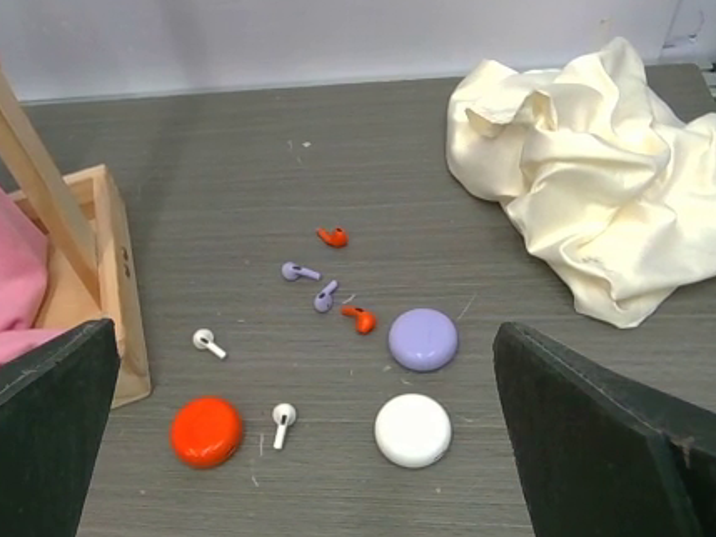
What's the z-distance of point (274, 189) from the camera, in centimetres? 62.5
How much distance lies between point (481, 152) and point (703, 72), point to point, in centimetres? 30.7
What's the depth to point (339, 127), in centimetres? 67.5
What is the depth value of point (358, 346), in centimetres? 49.7
Range to point (703, 72), in centimetres? 69.9
What distance separates point (149, 274) from the camera, in centimetres? 56.8
What is the distance between the camera and point (481, 152), in centimetres? 56.4
Is the gap between the camera and point (152, 60) smaller than 30 cm? Nope
